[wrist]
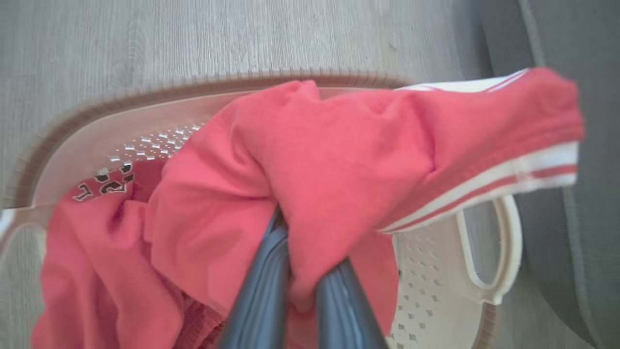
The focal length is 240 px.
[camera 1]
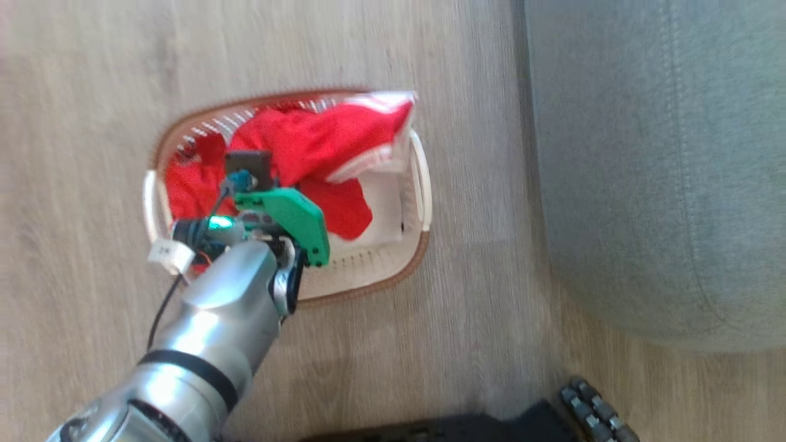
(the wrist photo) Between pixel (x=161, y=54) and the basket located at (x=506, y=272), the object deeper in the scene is pixel (x=161, y=54).
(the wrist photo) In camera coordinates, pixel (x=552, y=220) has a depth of 24.4 centimetres.
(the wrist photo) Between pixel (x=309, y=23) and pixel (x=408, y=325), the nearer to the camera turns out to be pixel (x=408, y=325).
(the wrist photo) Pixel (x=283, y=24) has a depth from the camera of 31.4 centimetres.
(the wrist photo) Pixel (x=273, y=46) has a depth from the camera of 30.8 centimetres.
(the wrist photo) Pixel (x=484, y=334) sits 15.4 centimetres from the camera.
